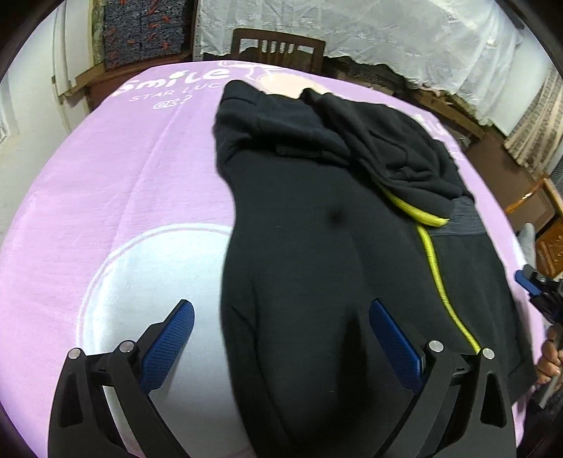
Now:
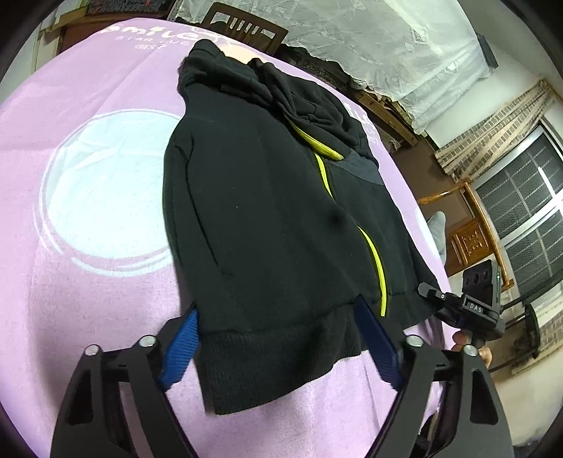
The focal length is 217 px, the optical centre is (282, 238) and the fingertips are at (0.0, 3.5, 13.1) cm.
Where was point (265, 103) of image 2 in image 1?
[341, 161]
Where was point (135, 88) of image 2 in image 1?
[160, 179]
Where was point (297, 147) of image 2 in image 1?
[397, 227]
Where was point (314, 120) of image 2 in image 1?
[412, 177]
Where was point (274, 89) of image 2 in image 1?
[350, 138]
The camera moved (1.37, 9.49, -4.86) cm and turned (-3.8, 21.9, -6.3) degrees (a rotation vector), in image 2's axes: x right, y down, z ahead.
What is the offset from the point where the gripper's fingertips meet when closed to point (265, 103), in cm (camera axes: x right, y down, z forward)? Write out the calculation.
In image 1: (341, 161)
Lens distortion: too large to triangulate
Depth ≈ 24.7 cm
Right of the camera ≈ -2.3 cm
Down from the camera ≈ -18.1 cm
Offset = (right, down, depth) - fingertips = (-2.3, -18.1, 24.7) - (0.0, 3.5, 13.1) = (-2.3, -21.6, 11.6) cm
Between the fingers? no
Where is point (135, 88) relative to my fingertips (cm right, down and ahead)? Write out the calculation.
In image 1: (160, 179)
Lens distortion: too large to triangulate
Depth ≈ 15.0 cm
Right of the camera ≈ -16.0 cm
Down from the camera ≈ -16.3 cm
Offset = (right, down, depth) - fingertips = (-16.0, -16.3, 15.0) - (0.0, 3.5, 13.1) = (-16.0, -19.8, 1.9) cm
Between the fingers? no
